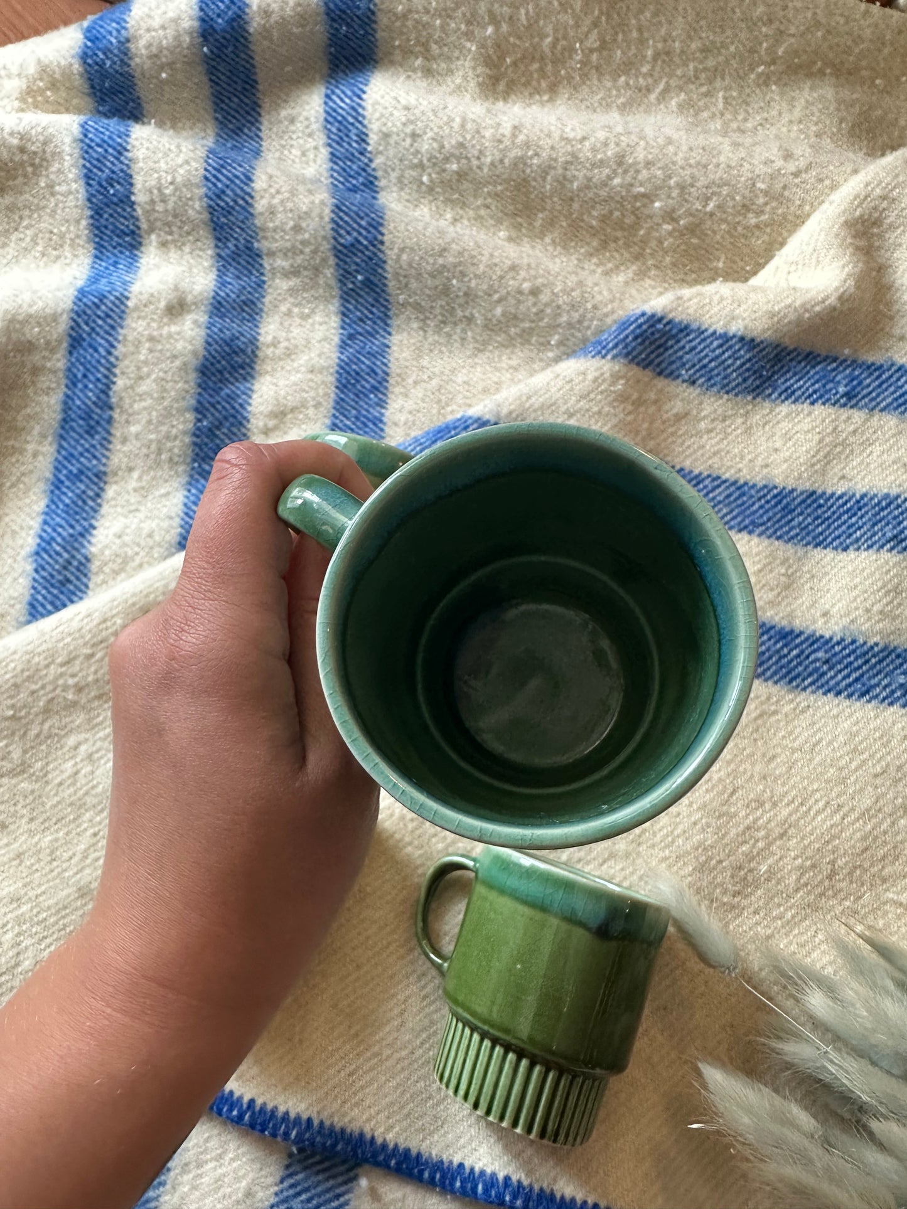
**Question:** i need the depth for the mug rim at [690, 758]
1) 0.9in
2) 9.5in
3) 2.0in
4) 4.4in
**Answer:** 2) 9.5in

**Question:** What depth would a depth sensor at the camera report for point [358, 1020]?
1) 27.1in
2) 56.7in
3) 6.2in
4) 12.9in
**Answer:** 4) 12.9in

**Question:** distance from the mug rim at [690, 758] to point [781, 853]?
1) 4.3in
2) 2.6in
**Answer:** 1) 4.3in

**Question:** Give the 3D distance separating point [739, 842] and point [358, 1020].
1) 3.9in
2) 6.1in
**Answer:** 1) 3.9in

